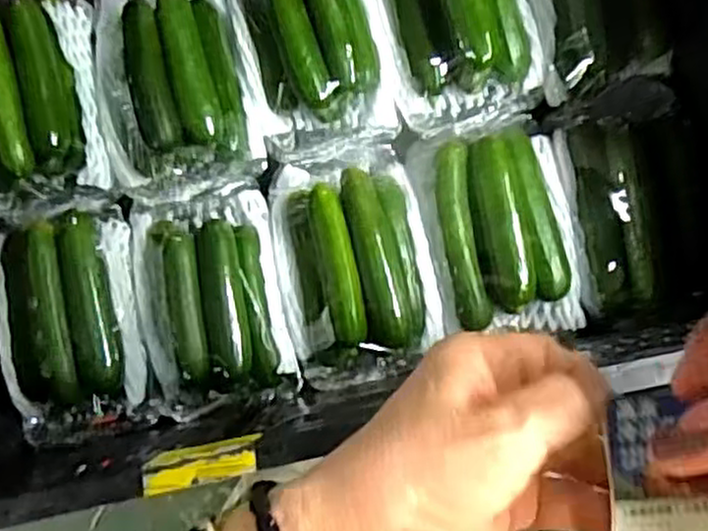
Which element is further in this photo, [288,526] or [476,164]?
[476,164]

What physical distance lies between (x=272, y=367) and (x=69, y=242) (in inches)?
6.95

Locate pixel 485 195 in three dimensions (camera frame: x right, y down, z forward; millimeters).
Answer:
(97, -52, 560)

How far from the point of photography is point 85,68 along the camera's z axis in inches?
23.00

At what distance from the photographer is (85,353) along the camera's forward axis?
0.551 m

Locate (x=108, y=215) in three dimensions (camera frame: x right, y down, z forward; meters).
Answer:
(-0.189, -0.038, 0.584)

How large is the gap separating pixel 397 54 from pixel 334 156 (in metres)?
0.094

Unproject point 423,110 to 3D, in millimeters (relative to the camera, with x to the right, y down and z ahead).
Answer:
(55, -123, 603)

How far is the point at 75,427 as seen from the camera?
0.597m

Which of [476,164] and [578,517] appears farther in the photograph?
[476,164]

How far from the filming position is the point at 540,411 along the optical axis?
0.835 ft

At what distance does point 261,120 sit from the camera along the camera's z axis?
59.1 centimetres

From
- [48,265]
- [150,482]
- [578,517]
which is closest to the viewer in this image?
[578,517]

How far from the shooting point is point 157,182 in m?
0.585

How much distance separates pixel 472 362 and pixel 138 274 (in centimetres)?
37.0

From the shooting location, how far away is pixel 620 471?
27.8cm

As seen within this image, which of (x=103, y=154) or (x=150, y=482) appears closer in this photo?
(x=150, y=482)

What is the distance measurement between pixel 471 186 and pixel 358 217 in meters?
0.088

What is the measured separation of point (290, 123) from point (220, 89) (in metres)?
0.060

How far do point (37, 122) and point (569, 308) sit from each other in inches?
16.65

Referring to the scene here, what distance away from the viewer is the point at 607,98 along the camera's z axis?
0.588m

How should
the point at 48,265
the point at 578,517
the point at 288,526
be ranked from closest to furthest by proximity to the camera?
the point at 288,526, the point at 578,517, the point at 48,265

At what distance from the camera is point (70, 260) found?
557 mm
